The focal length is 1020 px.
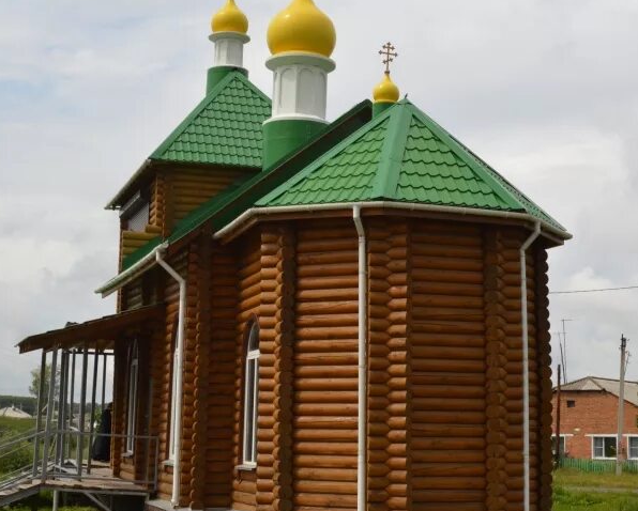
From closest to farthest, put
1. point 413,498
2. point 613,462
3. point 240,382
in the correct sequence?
point 413,498 → point 240,382 → point 613,462

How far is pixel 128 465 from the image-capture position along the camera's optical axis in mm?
17252

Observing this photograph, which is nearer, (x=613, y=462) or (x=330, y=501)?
(x=330, y=501)

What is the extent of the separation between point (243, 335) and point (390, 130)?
11.2ft

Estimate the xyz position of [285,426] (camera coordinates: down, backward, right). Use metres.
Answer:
(2.06, -12.35, -0.41)

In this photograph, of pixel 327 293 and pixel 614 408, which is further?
pixel 614 408

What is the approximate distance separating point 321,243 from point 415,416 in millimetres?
2406

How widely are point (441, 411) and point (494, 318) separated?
50.9 inches

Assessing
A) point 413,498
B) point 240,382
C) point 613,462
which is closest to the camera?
point 413,498

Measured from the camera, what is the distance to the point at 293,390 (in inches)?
491

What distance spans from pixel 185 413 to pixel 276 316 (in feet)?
7.66

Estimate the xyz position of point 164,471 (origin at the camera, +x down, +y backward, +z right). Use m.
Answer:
(3.14, -14.80, -2.24)

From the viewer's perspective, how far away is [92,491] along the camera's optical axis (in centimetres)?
1477

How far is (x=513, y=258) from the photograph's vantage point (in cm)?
1270

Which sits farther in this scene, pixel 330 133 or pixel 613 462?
pixel 613 462

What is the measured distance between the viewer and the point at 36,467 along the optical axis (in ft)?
49.9

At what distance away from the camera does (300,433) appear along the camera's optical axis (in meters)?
12.4

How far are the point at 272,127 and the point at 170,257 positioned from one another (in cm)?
296

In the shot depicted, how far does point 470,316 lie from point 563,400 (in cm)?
3576

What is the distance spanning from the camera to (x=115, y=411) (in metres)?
18.7

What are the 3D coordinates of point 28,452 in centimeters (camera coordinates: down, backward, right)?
(563, -2906, -829)

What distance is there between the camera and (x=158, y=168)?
1734 centimetres

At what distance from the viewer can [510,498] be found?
12.2 metres
